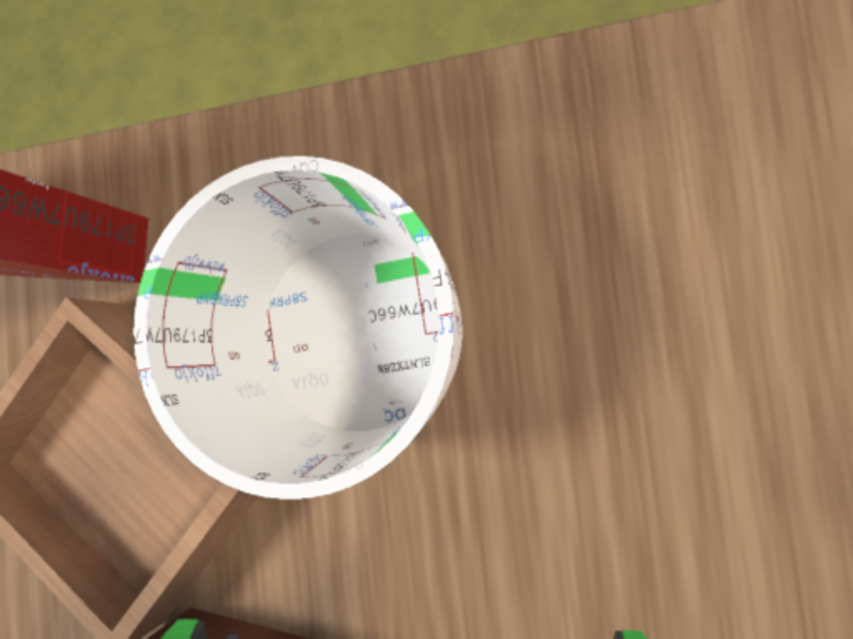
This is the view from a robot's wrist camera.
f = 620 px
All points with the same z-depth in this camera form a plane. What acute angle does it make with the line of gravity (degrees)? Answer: 77°
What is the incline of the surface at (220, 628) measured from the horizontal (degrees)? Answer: 90°
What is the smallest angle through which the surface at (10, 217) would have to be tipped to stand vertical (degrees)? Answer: 0°
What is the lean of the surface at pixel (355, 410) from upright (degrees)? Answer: 90°
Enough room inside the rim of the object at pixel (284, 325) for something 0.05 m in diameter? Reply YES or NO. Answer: YES
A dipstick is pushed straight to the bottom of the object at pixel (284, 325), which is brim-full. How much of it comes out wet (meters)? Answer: 0.07 m
